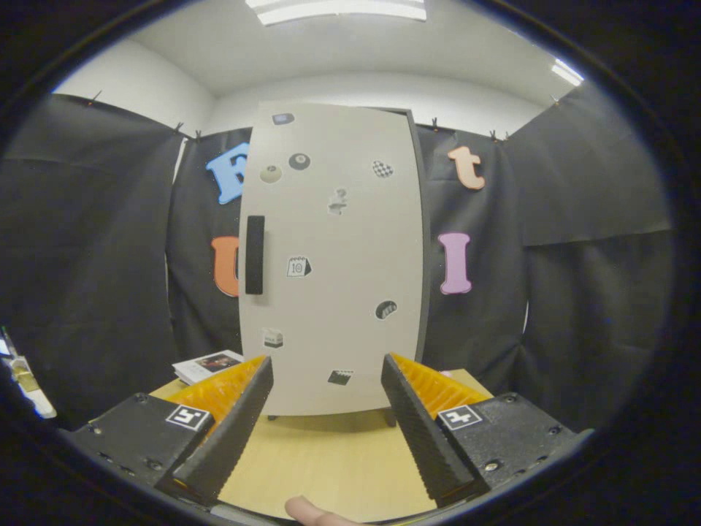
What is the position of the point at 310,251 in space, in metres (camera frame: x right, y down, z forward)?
(-0.062, -0.021, 0.369)

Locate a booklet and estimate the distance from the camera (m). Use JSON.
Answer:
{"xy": [207, 364], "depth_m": 0.614}

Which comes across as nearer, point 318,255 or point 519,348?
point 318,255

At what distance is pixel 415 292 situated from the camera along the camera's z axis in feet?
1.37

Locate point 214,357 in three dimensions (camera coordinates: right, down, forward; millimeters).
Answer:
(-470, 381, 679)

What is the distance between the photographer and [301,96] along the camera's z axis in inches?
46.52

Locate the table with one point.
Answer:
(323, 467)

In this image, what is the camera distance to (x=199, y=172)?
1.01 m

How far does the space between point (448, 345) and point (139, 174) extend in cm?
170.5

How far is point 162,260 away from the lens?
903mm

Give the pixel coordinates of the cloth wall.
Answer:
(82, 241)

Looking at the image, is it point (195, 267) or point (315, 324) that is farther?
point (195, 267)

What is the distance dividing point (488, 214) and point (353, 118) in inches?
32.55

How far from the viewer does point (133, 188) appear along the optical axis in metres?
0.70

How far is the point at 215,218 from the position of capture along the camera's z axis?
3.283 ft

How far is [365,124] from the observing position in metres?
0.41

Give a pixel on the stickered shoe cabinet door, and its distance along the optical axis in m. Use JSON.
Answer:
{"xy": [334, 255], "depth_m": 0.379}

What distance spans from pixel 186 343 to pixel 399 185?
1.22 m

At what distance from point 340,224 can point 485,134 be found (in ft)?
4.28

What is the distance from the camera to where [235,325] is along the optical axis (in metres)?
0.94
